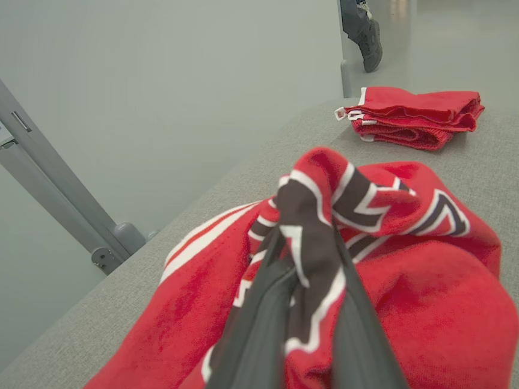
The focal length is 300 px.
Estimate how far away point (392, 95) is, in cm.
37.1
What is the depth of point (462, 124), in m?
0.34
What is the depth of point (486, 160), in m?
0.35
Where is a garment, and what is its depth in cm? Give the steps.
Location: (400, 118)
Opposite edges: (407, 145), (410, 93)
Span in pixels = sqrt((410 - 407)^2 + (145 - 93)^2) = 52 px
Physical span: about 6.3 cm
Distance from the camera = focal length * physical span / span in pixels = 300 * 6.3 / 52 = 36.3 cm
